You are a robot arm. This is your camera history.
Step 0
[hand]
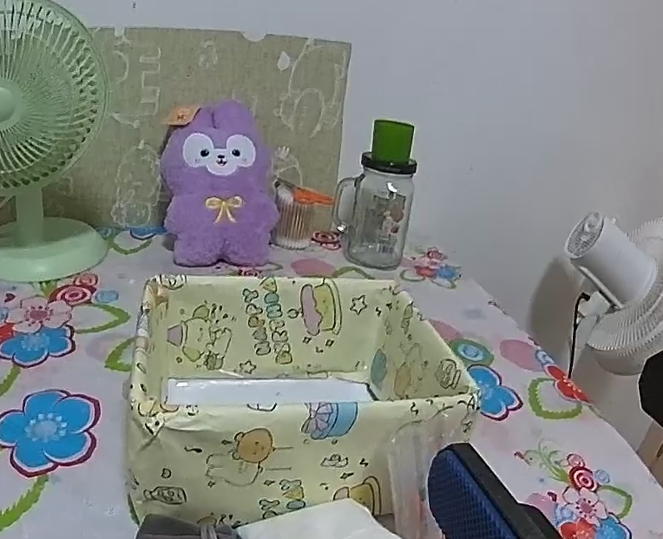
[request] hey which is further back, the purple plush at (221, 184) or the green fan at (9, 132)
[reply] purple plush
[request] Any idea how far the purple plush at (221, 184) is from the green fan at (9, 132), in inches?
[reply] 10.3
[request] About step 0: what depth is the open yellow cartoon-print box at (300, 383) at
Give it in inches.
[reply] 16.7
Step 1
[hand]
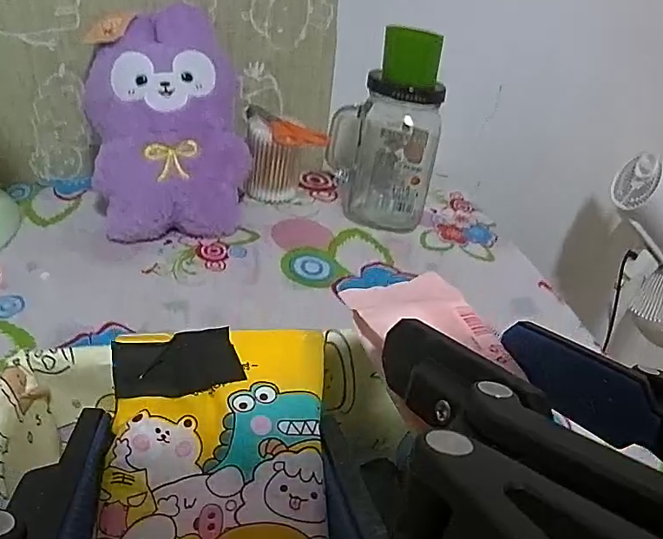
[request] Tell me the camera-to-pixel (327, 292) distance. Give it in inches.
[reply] 16.4
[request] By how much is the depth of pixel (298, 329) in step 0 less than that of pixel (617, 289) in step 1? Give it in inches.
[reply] 10.9
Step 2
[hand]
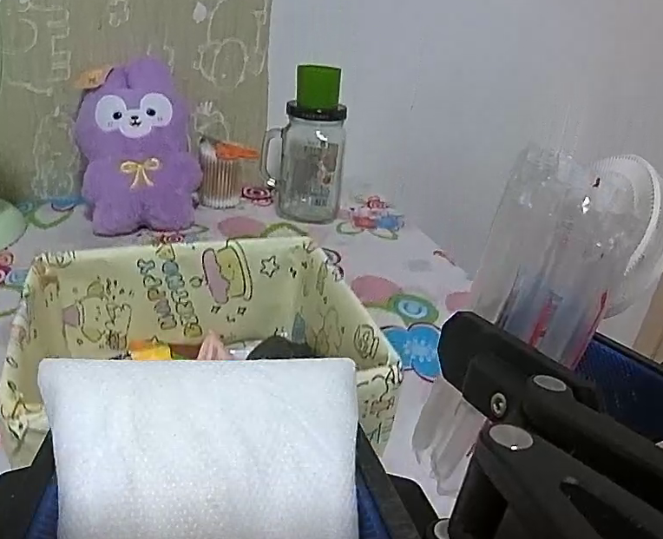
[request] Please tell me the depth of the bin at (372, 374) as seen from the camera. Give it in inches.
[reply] 10.0
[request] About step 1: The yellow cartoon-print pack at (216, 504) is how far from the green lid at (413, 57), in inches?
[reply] 16.5
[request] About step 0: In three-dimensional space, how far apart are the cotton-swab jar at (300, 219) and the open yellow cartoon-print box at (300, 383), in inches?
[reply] 12.9
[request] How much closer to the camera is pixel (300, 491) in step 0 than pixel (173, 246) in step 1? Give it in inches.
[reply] 5.9
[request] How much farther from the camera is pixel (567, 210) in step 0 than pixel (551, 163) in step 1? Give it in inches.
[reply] 8.5
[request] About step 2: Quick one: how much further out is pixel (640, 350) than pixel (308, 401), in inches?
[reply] 45.8
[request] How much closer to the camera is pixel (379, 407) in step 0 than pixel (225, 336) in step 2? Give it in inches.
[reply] 4.2
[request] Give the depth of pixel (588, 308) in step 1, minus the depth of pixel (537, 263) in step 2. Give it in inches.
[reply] 31.9
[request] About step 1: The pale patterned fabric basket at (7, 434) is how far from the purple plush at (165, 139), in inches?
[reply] 12.0
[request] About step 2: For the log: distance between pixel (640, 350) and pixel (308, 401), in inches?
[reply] 57.4
